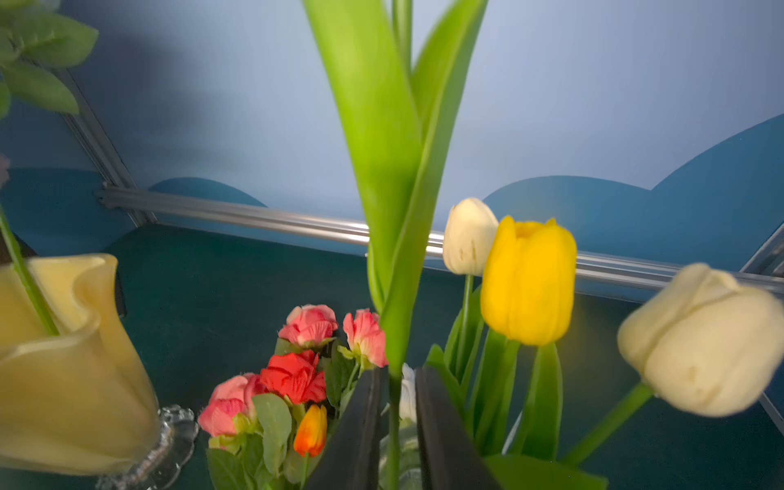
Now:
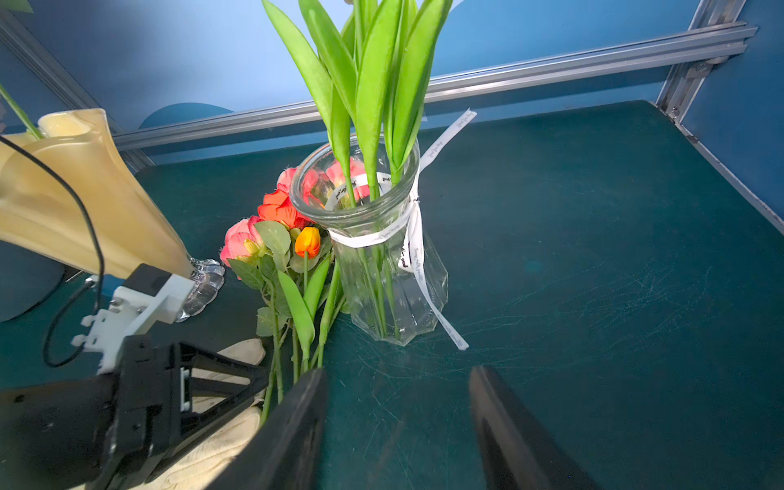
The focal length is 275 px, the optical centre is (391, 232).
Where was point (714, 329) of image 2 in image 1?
out of view
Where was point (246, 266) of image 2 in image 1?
[227, 459]
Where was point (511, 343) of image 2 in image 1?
out of view
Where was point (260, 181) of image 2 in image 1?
[267, 293]
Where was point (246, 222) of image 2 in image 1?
[243, 383]
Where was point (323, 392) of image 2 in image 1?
on the gripper
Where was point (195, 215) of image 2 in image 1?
[182, 316]
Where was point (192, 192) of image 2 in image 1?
[187, 278]
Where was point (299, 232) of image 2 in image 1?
[303, 412]
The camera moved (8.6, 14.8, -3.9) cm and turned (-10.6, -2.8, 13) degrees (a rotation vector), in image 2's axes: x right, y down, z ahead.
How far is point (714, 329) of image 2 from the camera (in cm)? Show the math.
Match in image 1: out of view, so can't triangulate
Depth by eye ≈ 24.9 cm
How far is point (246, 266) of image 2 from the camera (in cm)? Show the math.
Match in image 1: (227, 459)
Lens distortion: small, but non-square pixels can throw off triangulation
Depth by eye ≈ 36.1 cm
